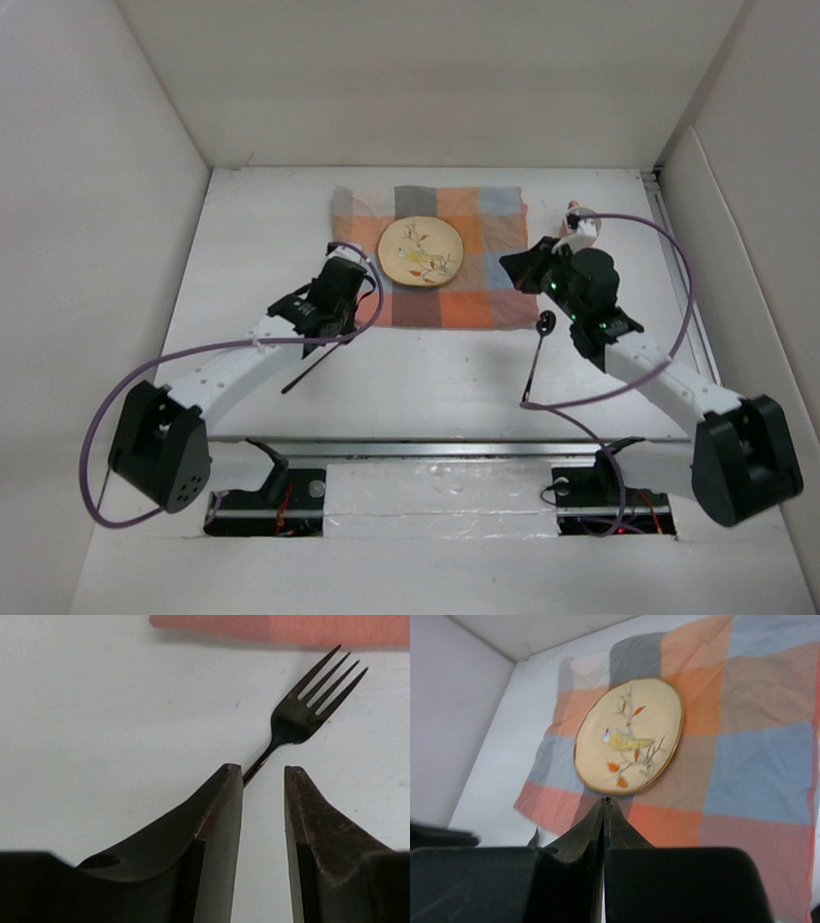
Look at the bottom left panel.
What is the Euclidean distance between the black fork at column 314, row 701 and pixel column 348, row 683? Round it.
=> It's about 2cm.
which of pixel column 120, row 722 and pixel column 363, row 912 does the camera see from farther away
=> Pixel column 120, row 722 is the farther one.
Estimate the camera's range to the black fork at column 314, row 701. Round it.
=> Roughly 23cm from the viewpoint.
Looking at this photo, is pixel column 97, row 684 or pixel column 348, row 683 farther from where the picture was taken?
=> Pixel column 97, row 684 sits farther back.
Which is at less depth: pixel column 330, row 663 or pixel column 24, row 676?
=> Pixel column 330, row 663 is the nearer one.
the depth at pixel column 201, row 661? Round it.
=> I'd say 24cm.
